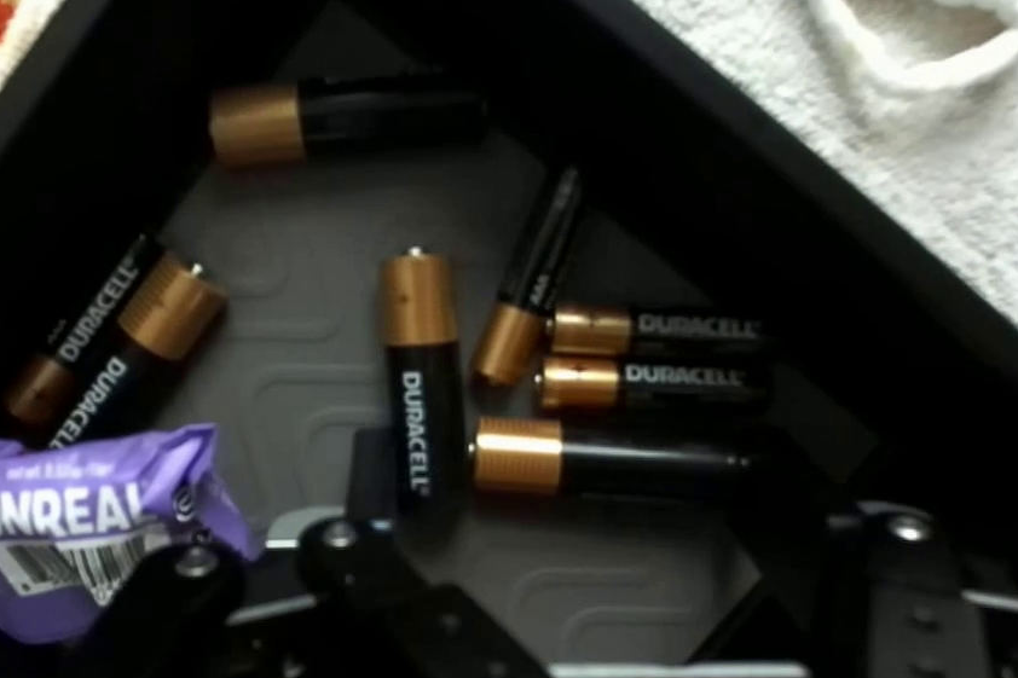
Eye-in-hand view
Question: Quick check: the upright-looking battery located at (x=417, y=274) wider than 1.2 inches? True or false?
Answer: False.

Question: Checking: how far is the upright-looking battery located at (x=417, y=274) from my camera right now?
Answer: 6.2 inches.

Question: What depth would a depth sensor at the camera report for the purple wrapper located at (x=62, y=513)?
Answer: 5.5 inches.

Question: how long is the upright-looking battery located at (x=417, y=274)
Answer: 1.9 inches.

